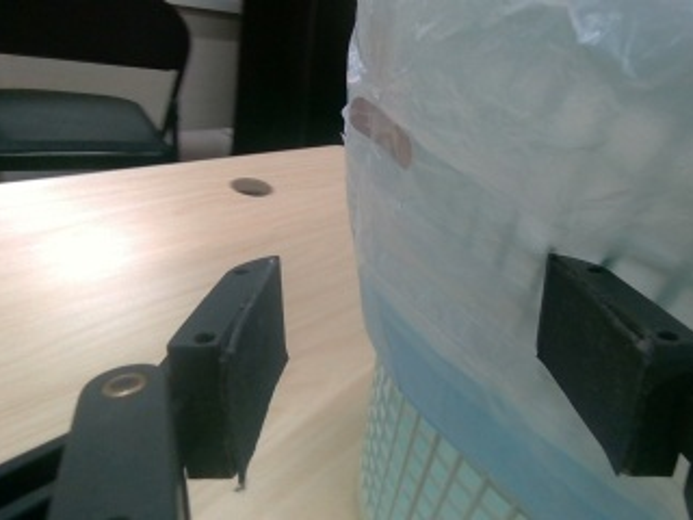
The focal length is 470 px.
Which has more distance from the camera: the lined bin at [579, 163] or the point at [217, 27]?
the point at [217, 27]
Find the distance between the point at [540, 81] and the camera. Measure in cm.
Approximately 9.2cm.
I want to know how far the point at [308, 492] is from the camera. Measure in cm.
About 27.0cm.
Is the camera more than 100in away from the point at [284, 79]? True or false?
false
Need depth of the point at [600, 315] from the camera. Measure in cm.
Estimated at 8.0cm.
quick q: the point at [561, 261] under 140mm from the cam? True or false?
true
